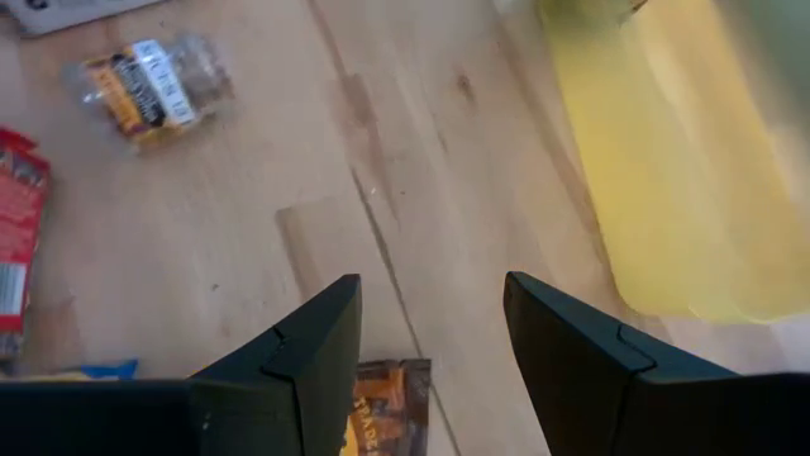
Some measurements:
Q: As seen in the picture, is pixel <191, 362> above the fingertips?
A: No
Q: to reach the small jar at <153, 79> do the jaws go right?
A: No
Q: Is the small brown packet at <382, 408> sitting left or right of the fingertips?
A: Left
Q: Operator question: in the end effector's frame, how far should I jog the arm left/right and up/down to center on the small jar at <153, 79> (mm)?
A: 110 mm to the left / 53 mm up
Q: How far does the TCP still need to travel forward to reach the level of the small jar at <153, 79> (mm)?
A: 78 mm
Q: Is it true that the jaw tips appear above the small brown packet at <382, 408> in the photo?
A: Yes
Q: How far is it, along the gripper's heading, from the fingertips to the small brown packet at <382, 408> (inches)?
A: 1.8 in
